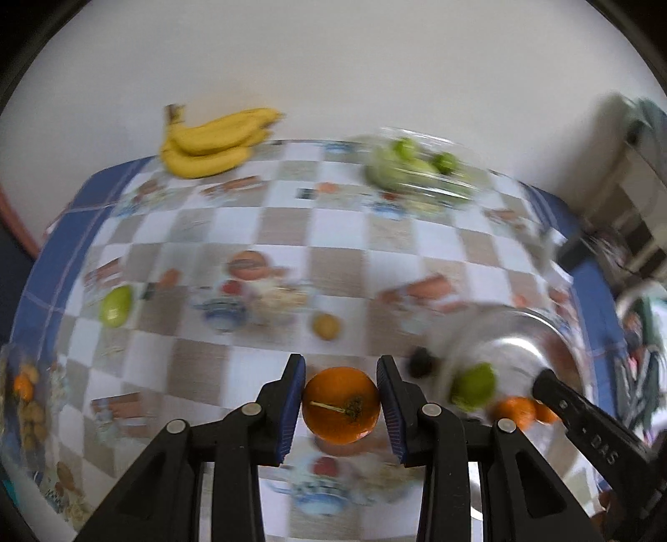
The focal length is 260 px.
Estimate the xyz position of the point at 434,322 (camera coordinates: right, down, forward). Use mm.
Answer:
(103, 31, 258)

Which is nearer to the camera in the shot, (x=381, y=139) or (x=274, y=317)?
(x=274, y=317)

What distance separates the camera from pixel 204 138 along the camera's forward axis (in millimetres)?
309

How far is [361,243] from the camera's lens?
0.978 ft

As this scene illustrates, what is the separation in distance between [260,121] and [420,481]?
1.702ft

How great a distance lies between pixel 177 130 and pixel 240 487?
47.2 centimetres

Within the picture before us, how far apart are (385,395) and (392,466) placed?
14.9 centimetres

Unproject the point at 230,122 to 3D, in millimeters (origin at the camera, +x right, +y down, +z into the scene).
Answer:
(-175, -279, 323)

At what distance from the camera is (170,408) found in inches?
7.64

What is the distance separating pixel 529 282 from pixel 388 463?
1.012 ft

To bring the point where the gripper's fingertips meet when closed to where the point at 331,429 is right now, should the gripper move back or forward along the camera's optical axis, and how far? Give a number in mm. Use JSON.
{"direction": "back", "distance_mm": 35}

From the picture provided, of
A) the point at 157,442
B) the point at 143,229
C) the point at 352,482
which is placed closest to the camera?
the point at 157,442

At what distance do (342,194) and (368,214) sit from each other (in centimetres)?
5.0

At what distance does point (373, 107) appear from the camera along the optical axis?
14.05 inches

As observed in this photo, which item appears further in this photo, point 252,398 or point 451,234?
point 451,234

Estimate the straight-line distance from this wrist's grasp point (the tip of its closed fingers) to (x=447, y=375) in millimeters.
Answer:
124

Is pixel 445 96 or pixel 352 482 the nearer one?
pixel 352 482

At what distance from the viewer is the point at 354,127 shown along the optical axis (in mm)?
393

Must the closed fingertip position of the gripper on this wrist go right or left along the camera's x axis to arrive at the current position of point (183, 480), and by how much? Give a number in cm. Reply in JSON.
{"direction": "left", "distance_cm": 4.0}

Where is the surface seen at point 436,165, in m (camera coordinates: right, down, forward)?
(0.166, -0.217, 0.371)

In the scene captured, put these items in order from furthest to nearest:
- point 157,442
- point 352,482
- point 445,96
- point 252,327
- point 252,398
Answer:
point 445,96 → point 252,327 → point 252,398 → point 352,482 → point 157,442

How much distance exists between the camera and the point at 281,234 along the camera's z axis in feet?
0.977

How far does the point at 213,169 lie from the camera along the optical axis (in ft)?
1.119

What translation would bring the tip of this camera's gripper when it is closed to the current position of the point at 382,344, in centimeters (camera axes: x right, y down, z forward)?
(4.4, 1.5, 11.4)

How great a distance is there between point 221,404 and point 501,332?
0.300 meters

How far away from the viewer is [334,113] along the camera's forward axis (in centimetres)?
37.0

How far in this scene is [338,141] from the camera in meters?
0.417
